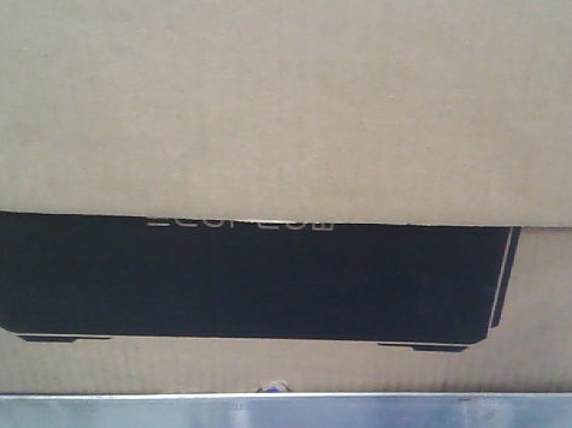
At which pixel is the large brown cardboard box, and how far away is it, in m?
(295, 178), 0.240 m
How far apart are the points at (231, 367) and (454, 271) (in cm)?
12.5
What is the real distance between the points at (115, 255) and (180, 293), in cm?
3.5
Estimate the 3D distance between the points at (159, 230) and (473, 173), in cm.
14.0
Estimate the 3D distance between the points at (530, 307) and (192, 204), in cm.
16.8
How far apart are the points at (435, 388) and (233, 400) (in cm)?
10.8
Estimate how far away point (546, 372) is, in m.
0.31
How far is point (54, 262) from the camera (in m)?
0.28
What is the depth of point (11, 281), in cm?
28.2
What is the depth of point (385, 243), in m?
0.27
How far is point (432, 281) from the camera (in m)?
0.28
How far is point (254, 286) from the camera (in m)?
0.28
